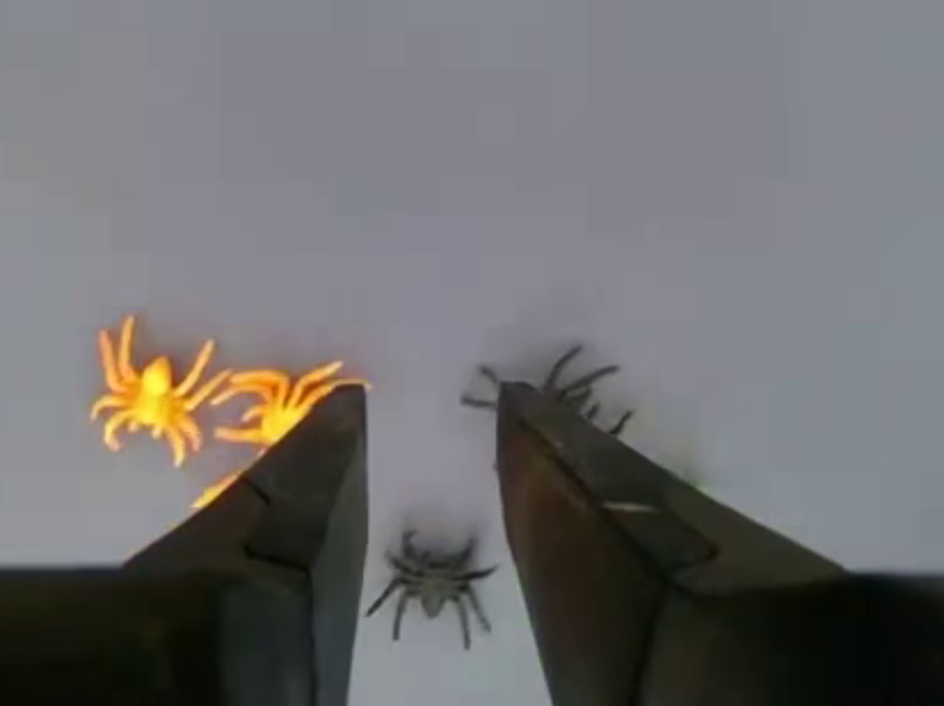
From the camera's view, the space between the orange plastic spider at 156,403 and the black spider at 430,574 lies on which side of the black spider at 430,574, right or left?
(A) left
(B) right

A

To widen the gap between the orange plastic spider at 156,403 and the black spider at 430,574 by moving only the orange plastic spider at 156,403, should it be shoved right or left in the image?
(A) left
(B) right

A

